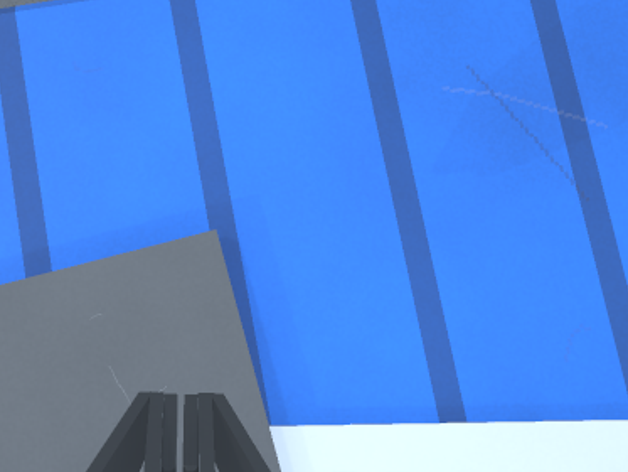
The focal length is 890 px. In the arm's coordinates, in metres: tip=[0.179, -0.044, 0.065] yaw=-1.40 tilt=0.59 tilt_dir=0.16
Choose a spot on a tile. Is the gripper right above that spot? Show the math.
Tile: at (91, 364)
Where the gripper would land: (180, 409)
Gap right in the picture ≈ -0.015 m
Gap up in the picture ≈ 0.008 m
Picture right, in the arm's axes = (cos(yaw), sin(yaw)) = (cos(-1.40), sin(-1.40)) = (0.170, -0.985)
Picture up, in the arm's axes = (-sin(yaw), cos(yaw)) = (0.985, 0.170)
Move = gap right · picture right + gap up · picture up = -0.015 · (0.170, -0.985) + 0.008 · (0.985, 0.170) = (0.005, 0.016) m
Target = tip + move = (0.179, -0.044) + (0.005, 0.016) = (0.184, -0.028) m
Length of the move = √(0.005² + 0.016²) = 0.017 m
Lined up (within 0.02 m)? 0.017 < 0.02, so yes
